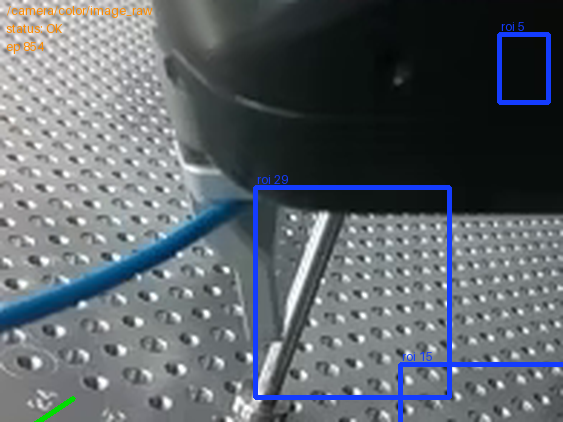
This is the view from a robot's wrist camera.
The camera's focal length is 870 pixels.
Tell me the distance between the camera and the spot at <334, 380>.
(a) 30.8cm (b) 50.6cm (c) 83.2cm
a

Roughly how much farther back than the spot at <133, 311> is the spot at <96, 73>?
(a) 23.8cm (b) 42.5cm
a

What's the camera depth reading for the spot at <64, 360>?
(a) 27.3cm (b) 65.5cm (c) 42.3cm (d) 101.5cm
a

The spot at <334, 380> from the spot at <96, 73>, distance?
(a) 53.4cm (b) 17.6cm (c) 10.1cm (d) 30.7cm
d

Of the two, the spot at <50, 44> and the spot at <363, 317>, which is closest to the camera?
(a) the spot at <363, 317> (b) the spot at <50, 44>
a

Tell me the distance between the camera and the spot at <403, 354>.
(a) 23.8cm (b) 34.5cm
b

